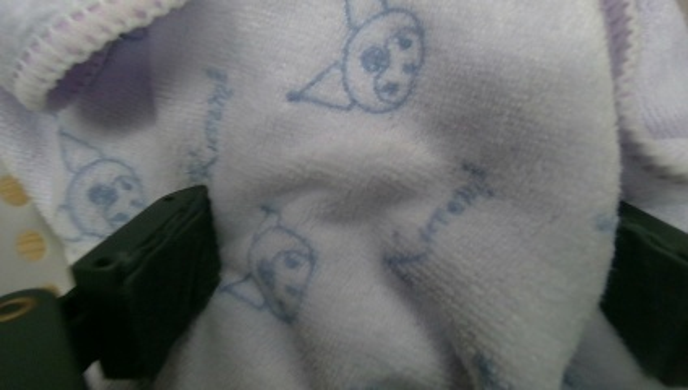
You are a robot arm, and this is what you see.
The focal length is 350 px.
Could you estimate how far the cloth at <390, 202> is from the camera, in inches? 2.4 in or so.
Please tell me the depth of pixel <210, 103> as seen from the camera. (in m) I'd estimate 0.078 m.
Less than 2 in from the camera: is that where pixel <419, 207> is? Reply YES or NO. NO
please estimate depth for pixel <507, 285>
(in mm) About 60 mm from the camera.
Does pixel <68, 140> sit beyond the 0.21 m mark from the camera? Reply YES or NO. NO
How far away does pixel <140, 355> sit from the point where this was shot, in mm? That's 62 mm.
